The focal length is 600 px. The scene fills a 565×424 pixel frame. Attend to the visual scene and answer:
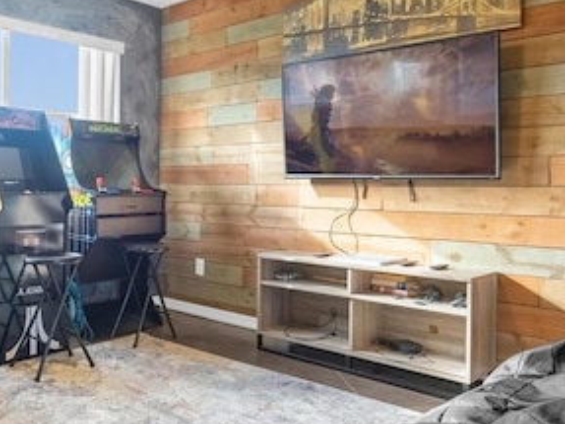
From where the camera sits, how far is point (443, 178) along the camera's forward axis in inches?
151

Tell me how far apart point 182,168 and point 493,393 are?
368cm

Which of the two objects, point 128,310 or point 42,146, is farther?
point 128,310

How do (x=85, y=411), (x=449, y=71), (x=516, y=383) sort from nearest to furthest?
(x=516, y=383) < (x=85, y=411) < (x=449, y=71)

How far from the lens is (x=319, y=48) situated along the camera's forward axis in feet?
14.3

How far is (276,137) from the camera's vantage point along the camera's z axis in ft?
15.3

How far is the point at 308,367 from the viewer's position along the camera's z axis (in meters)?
3.87

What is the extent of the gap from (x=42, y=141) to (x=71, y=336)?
1.40m

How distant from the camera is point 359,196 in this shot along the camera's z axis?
14.1 ft

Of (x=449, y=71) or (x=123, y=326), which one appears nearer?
(x=449, y=71)

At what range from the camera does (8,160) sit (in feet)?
12.8

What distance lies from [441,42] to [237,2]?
184 cm

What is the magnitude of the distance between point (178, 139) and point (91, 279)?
63.2 inches

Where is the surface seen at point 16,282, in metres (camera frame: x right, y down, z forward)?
(-1.63, 0.44, 3.44)

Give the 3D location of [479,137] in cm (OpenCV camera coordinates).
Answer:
(106, -43, 366)

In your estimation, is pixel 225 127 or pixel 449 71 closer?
pixel 449 71

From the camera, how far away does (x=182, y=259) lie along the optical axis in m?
5.24

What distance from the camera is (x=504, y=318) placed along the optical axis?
147 inches

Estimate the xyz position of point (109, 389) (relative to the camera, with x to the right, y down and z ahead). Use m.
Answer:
(-0.94, 0.96, 3.15)

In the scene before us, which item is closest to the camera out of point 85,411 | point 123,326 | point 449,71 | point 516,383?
point 516,383

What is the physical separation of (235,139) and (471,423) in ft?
11.1

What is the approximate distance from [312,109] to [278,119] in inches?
17.4

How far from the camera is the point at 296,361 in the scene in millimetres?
3978
